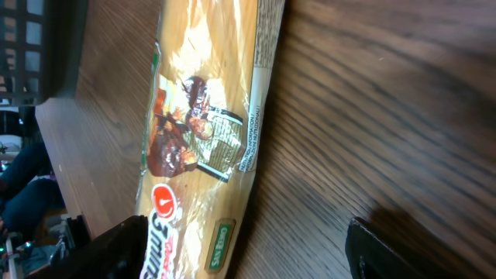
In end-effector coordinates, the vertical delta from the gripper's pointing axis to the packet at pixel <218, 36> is 6.6 centimeters up.
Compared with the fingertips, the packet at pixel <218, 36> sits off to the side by 1.2 centimeters left.
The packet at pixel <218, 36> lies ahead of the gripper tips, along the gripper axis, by 4.7 centimeters.
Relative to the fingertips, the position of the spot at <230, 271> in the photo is lower.
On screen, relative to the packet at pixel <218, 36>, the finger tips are lower.
